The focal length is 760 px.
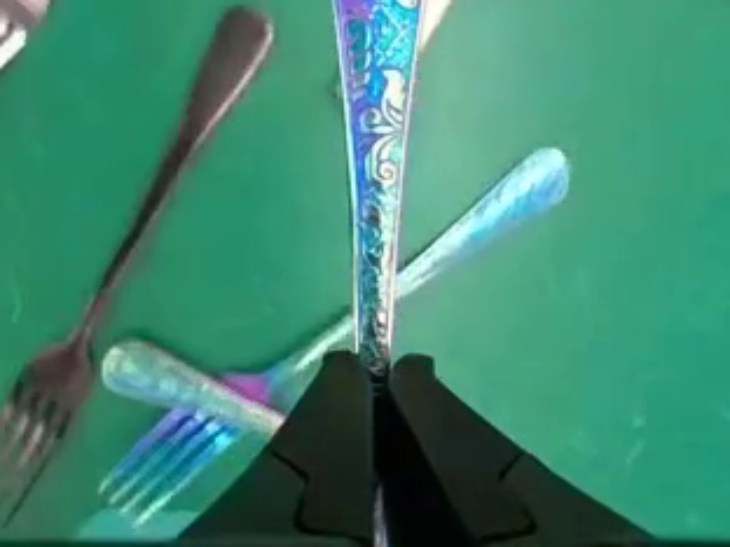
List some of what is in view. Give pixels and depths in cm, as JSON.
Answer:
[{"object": "carried iridescent fork", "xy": [373, 94], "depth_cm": 9.8}, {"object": "grey fork", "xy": [127, 258], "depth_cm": 26.7}]

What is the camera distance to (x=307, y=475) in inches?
2.76

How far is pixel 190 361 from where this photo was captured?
10.91 inches

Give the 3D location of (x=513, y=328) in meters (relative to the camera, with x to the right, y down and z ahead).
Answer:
(0.056, 0.021, 0.298)

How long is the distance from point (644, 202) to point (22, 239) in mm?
230

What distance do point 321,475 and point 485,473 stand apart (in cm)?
1.5

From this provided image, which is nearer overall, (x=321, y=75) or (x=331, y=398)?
(x=331, y=398)

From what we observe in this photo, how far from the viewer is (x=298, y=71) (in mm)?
267

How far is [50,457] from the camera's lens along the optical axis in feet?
0.892

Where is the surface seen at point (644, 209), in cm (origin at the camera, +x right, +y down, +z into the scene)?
(10.5, -2.5, 30.0)

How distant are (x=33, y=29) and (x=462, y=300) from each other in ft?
0.593

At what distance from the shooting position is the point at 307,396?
0.293 feet

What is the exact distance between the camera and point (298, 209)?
0.275 metres

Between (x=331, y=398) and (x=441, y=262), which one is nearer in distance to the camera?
(x=331, y=398)

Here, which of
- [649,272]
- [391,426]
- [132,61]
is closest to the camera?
[391,426]

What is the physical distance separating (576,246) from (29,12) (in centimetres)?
21.4

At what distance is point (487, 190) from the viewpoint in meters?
0.287

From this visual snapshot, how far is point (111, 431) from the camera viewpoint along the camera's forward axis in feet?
0.902
